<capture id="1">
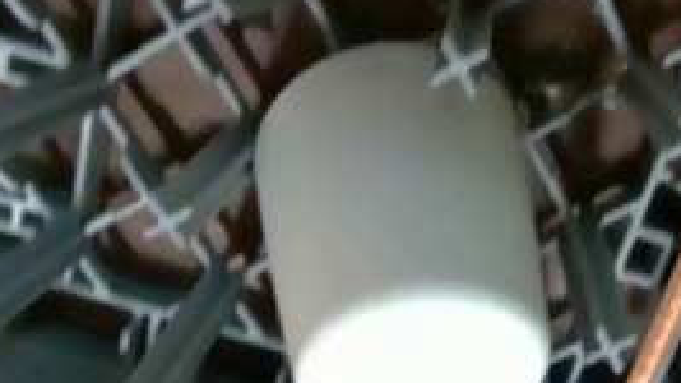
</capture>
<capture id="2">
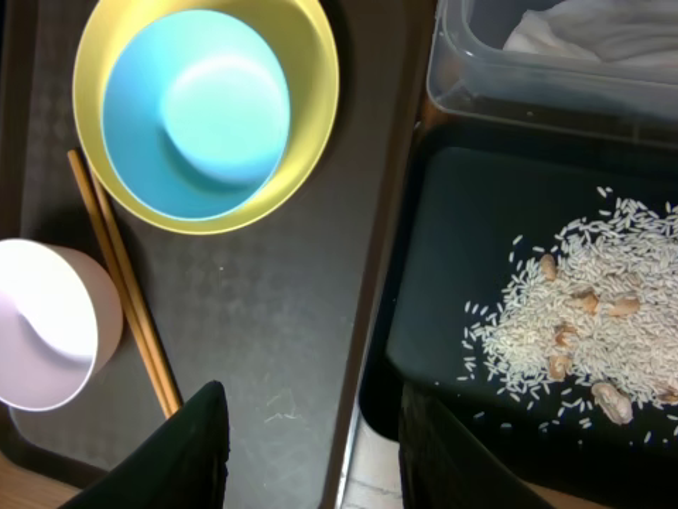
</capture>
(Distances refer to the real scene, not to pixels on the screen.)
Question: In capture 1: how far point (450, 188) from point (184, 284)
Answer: 14.5 centimeters

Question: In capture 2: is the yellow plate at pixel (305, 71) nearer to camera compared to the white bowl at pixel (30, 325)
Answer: yes

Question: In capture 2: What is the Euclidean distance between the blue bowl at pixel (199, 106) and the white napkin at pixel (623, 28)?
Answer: 24.8 centimeters

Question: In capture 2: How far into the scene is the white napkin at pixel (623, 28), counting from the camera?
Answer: 24.4 centimeters

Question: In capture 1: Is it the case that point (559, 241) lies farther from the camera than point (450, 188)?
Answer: yes

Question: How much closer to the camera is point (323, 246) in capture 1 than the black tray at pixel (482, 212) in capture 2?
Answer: 10.4 centimeters

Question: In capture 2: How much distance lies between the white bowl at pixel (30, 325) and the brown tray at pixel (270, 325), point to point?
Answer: 20.1 centimeters

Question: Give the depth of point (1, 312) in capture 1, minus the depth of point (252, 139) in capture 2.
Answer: -5.9 centimeters

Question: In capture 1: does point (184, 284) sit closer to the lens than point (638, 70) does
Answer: no

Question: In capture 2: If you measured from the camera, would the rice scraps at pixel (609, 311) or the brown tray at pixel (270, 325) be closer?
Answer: the rice scraps

